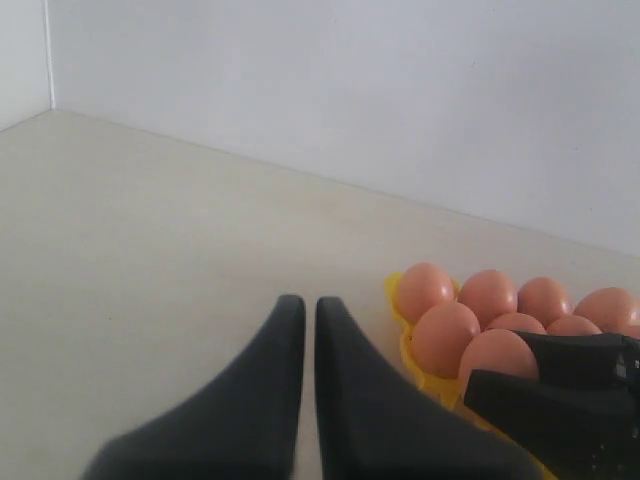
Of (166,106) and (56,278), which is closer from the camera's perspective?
(56,278)

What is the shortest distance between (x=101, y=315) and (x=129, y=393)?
7.8 cm

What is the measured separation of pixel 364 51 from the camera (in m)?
0.554

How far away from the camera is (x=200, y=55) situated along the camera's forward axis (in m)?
0.595

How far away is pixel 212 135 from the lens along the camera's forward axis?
0.645 m

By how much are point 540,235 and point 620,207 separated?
0.092 m

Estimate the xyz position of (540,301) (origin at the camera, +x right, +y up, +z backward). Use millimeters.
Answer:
(174, -65, -389)

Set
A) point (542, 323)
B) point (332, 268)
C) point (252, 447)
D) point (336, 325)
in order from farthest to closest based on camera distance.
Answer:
point (332, 268) → point (542, 323) → point (336, 325) → point (252, 447)

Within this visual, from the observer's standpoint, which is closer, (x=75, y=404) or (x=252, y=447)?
(x=252, y=447)

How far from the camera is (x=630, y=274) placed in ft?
1.849

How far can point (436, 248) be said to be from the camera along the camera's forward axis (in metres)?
0.540

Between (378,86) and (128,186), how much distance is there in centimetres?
30.2

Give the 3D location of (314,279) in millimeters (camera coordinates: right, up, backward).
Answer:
(-4, -57, -453)

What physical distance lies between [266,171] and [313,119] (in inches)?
3.54

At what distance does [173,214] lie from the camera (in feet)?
1.660

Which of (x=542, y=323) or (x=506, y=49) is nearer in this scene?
(x=542, y=323)

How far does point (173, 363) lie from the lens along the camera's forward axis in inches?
13.52

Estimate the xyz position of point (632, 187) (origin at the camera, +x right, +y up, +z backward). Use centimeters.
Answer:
(36.1, 3.5, -57.2)

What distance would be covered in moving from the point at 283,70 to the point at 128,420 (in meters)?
0.416

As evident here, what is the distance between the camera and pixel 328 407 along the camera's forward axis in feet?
0.233

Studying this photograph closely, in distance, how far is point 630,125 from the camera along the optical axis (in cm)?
54.0

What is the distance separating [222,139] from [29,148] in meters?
0.220

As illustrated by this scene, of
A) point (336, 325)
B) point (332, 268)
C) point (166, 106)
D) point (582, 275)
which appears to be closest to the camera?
point (336, 325)
